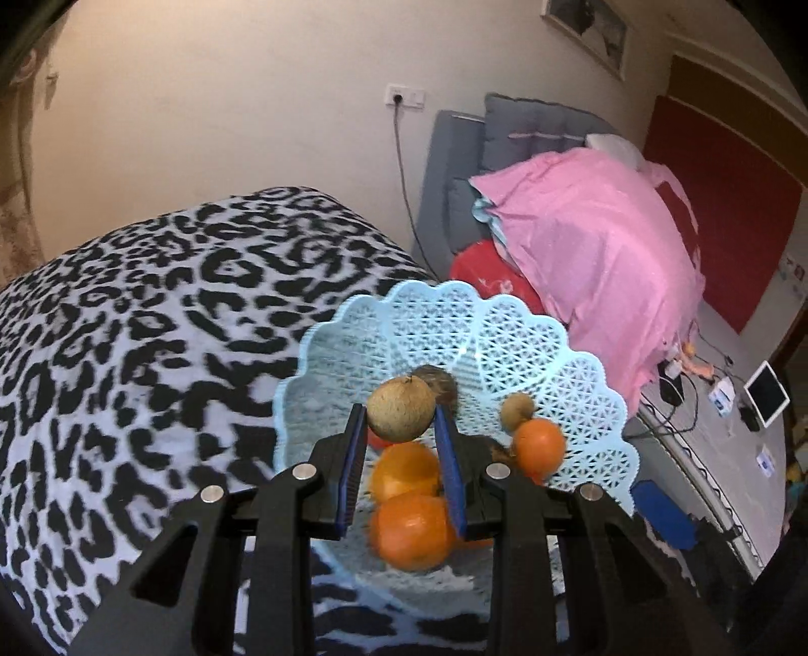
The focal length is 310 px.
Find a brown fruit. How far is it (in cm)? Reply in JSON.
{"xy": [402, 404], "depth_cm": 11.3}
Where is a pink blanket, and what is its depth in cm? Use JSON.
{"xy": [593, 237], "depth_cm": 76.1}
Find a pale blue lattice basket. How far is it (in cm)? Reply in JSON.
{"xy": [498, 349], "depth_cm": 23.5}
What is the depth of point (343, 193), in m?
1.14
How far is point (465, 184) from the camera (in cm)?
113.0
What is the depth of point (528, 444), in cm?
16.9
